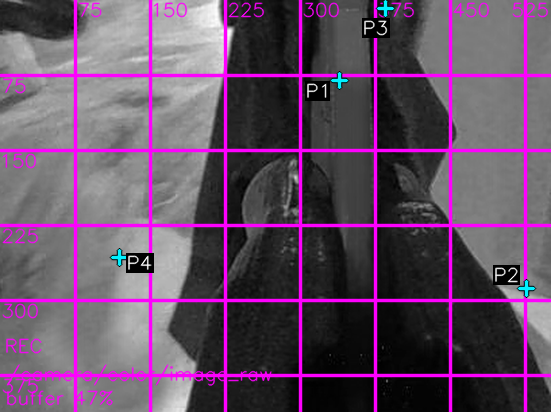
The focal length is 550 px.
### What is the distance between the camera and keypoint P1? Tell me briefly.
Roughly 85 mm from the viewpoint.

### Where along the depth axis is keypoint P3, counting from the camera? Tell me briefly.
Estimated at 102 mm.

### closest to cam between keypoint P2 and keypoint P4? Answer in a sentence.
That's keypoint P2.

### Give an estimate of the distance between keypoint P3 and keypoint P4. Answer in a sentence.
I get 1120 mm.

